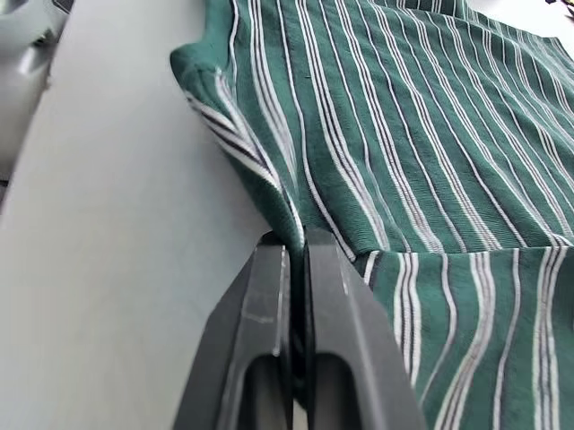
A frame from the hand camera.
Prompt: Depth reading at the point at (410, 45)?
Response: 8.5 inches

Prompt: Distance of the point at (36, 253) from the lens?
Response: 4.1 inches

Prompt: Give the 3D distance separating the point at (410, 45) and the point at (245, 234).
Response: 8.2 inches

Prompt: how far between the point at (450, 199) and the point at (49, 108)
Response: 8.4 inches

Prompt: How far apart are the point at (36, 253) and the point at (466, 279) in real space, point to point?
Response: 7.0 inches

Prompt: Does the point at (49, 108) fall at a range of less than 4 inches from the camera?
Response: no

